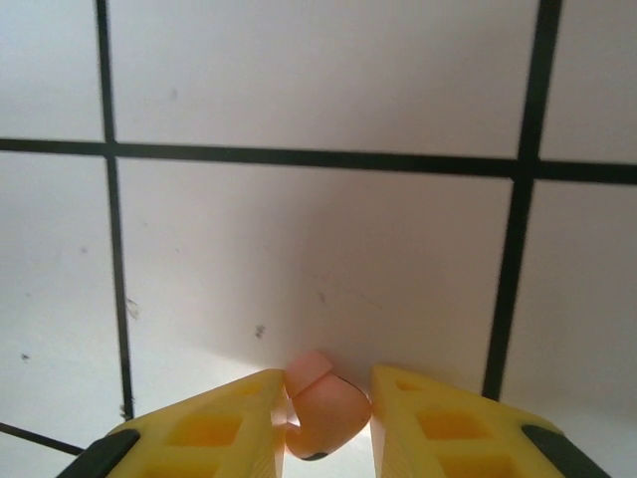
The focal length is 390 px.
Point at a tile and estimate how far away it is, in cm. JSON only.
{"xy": [361, 75], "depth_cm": 8.1}
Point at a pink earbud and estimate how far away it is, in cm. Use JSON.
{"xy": [332, 410], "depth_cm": 9.0}
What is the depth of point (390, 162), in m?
0.08
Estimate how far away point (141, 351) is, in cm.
11.4
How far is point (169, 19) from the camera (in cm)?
9.1
